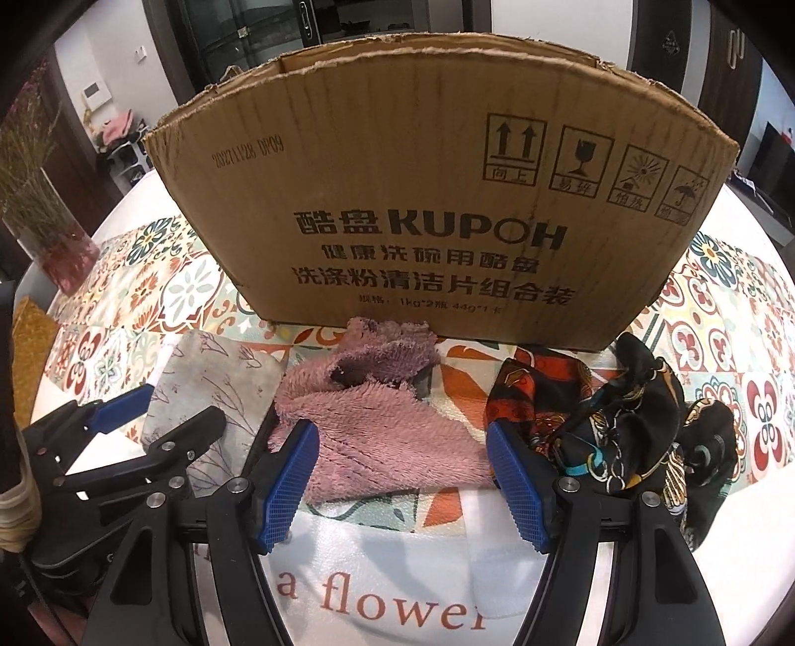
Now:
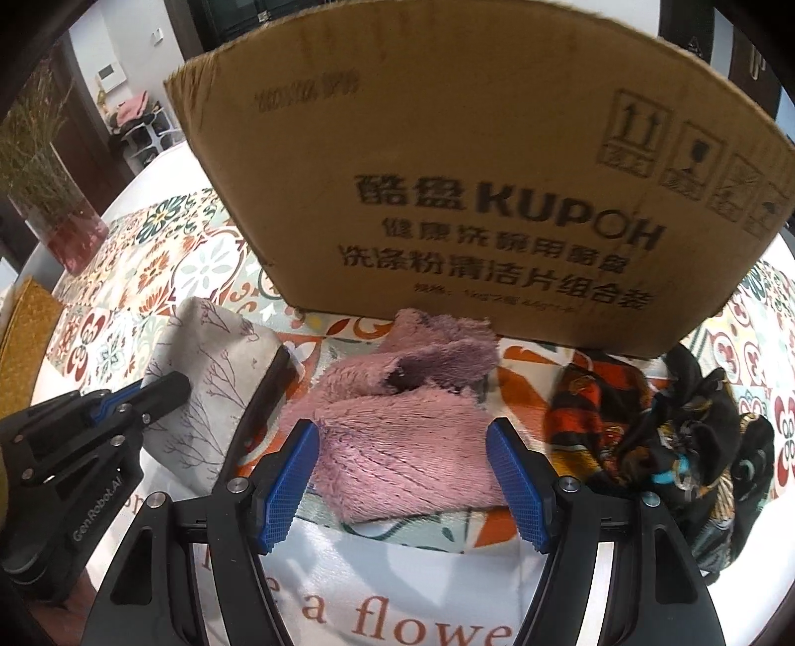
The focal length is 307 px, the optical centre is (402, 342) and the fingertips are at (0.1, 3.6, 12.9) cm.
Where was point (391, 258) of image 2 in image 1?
[334, 276]
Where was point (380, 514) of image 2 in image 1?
[336, 494]
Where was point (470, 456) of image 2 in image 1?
[409, 442]
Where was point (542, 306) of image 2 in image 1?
[471, 308]
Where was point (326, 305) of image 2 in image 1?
[293, 318]
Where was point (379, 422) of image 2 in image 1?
[328, 413]
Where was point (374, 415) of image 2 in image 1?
[324, 407]
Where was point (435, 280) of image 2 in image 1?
[373, 291]
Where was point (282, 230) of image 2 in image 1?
[247, 257]
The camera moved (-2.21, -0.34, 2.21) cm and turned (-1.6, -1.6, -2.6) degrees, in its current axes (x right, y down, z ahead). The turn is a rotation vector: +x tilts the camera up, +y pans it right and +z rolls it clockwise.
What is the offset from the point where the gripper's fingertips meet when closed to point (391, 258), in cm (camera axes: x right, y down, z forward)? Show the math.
Same point in image 1: (334, 276)
Lens distortion: small
Corrected for the turn = (334, 276) rotated by (1.6, 1.6, 2.6) degrees = (346, 265)
Disparity in x = 346 − 391 = -45 px
Pixels from centre = 346 − 402 = -56 px
Depth = (focal length × move right − pixels from centre × move ahead) ÷ disparity = (307 × (-2.21) − (-56) × 2.21) ÷ (-45) = (-678.47 − (-123.76)) ÷ (-45) = -554.71 ÷ (-45) = 12.3 cm
Right of the camera = (x − centre x) × depth ÷ focal length = (391 − 402) × 12.3 ÷ 307 = -0.4 cm
Down from the camera = (y − centre y) × depth ÷ focal length = (258 − 342) × 12.3 ÷ 307 = -3.4 cm
Offset = (right, down, depth) − fingertips = (-0.4, -3.4, 12.3) − (0.1, 3.6, 12.9) = (-0.5, -7.0, -0.6) cm
Would closing now pinch that exact spot? no
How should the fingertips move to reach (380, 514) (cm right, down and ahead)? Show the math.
Same point in image 1: (336, 494)
Lens distortion: too large to triangulate
Depth ≈ 11.1 cm
Right of the camera ≈ -0.9 cm
Down from the camera ≈ 7.0 cm
Offset = (right, down, depth) − fingertips = (-0.9, 7.0, 11.1) − (0.1, 3.6, 12.9) = (-1.0, 3.4, -1.8) cm
Would closing now pinch that exact spot? no
